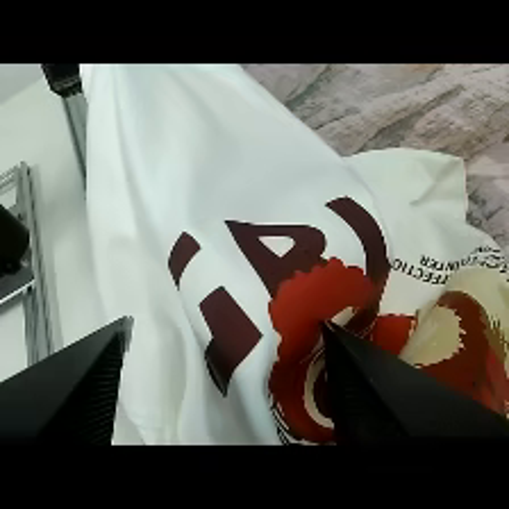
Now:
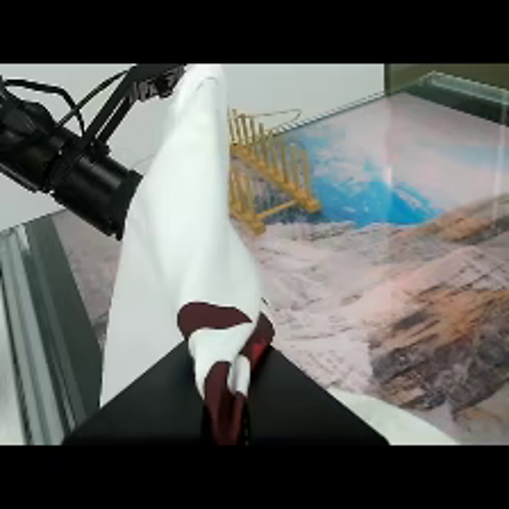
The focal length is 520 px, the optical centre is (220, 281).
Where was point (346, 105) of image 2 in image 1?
out of view
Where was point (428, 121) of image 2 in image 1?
out of view
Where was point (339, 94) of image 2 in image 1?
out of view
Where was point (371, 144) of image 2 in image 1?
out of view
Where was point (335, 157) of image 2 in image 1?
out of view
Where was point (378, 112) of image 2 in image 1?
out of view
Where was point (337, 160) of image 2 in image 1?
out of view
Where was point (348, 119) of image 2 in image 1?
out of view
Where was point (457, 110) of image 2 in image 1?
out of view
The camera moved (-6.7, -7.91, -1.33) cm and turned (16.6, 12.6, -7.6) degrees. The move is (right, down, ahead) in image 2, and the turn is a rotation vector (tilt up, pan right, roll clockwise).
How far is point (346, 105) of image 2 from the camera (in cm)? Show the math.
In image 1: out of view, so can't triangulate
Depth: about 122.7 cm
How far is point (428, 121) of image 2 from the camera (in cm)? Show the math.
In image 1: out of view, so can't triangulate
Depth: about 108.9 cm
